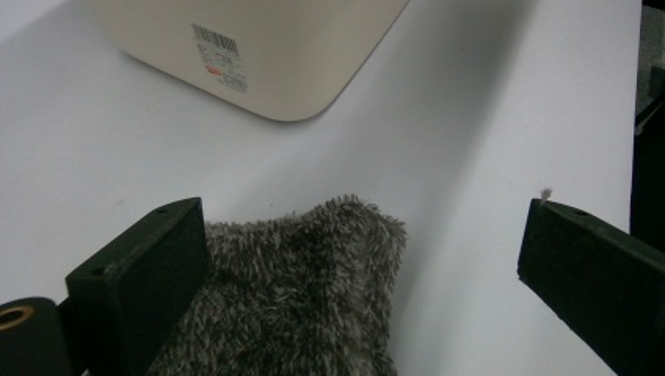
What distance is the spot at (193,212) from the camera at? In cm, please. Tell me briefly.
It's 8.5 centimeters away.

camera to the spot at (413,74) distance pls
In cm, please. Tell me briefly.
Estimated at 23.7 centimeters.

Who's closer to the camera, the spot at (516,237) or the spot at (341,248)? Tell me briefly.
The spot at (341,248), it seems.

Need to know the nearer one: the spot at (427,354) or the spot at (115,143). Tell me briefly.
Pretty sure it's the spot at (427,354).

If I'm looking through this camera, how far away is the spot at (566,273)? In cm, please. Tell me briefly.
7.8 centimeters.

